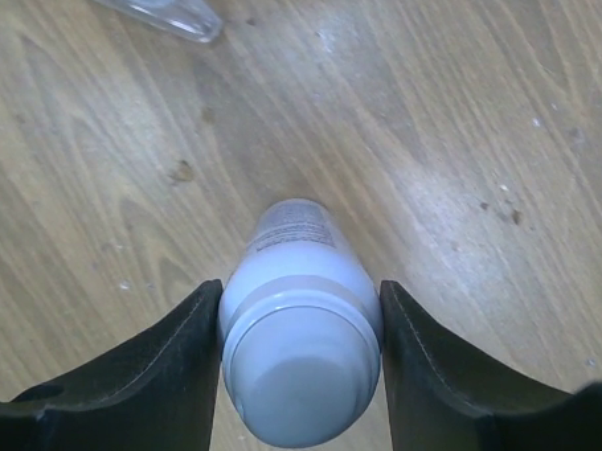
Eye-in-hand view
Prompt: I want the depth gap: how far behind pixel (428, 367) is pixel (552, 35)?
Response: 14.6 cm.

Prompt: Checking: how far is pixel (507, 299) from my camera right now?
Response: 24.8 cm.

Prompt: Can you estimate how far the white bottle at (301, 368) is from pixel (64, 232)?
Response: 20.2 cm.

